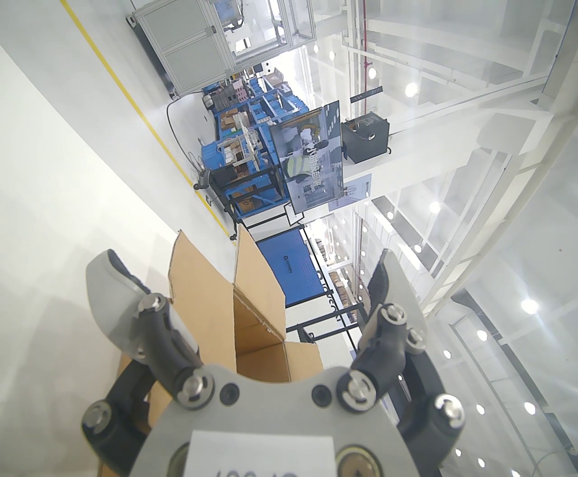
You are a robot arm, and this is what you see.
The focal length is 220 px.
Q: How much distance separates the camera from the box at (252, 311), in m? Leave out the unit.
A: 0.4
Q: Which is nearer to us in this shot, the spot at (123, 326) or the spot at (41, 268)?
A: spot at (123, 326)
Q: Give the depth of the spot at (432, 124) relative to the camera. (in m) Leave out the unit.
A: 3.5
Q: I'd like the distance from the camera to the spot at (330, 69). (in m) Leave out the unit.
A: 4.9
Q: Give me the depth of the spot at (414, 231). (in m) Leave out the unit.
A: 5.1
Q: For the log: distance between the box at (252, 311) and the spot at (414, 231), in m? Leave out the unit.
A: 5.8
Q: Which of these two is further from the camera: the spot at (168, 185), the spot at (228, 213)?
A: spot at (228, 213)
